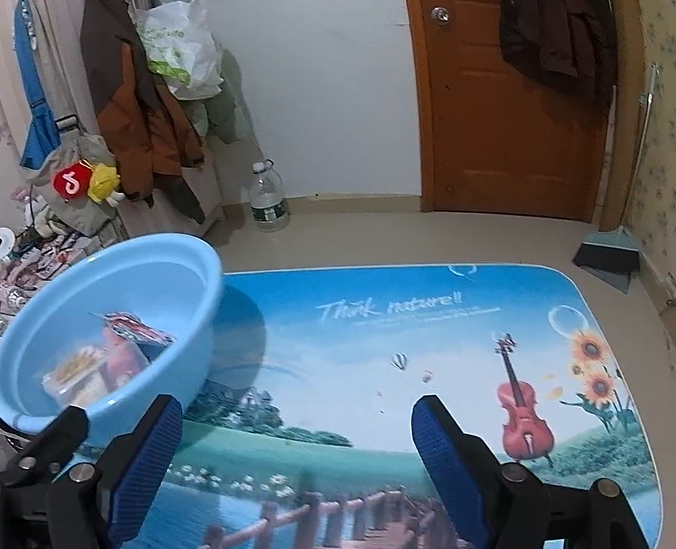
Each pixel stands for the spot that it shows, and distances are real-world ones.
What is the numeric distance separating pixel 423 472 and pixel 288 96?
5.035ft

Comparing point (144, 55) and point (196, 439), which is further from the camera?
point (144, 55)

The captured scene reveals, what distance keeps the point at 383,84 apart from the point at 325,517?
149.8 centimetres

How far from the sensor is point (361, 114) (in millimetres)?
1441

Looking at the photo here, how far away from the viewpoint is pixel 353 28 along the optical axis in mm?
1206

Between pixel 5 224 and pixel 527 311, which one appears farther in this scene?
pixel 5 224

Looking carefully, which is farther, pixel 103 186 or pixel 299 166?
pixel 299 166

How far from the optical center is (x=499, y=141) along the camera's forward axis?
138.2cm

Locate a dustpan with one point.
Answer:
(609, 256)

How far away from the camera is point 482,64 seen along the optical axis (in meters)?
1.199

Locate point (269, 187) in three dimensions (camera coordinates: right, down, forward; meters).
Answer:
(-0.309, -0.401, 1.608)

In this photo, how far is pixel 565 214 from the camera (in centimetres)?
150.7

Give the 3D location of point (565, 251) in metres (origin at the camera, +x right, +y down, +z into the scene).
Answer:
(0.980, -0.114, 1.328)

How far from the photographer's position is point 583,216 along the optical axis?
4.888ft

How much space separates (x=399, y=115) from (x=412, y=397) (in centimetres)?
139.5

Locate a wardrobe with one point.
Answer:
(58, 24)

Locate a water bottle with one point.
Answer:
[269,203]

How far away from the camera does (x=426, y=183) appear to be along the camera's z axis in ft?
5.167

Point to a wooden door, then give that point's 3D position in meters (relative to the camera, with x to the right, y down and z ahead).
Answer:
[502,74], at (0.691, -0.820, 1.200)

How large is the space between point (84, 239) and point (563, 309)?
120.6cm

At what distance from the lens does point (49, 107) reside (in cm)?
73.5

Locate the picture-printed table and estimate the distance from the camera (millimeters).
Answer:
[355,345], 336 millimeters

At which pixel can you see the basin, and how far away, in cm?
[154, 274], 36.6 cm
